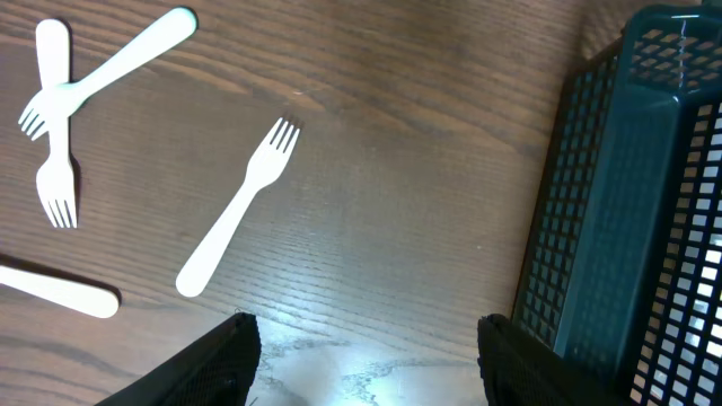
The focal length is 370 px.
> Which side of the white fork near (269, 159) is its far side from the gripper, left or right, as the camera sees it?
left
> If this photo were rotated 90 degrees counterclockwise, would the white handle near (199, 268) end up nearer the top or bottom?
bottom
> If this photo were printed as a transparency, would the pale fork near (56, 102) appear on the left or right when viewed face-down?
right
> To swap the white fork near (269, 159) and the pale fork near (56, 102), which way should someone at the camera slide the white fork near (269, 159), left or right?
left
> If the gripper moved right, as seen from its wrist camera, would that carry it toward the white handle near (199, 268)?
no
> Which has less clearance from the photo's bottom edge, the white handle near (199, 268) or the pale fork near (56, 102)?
the white handle
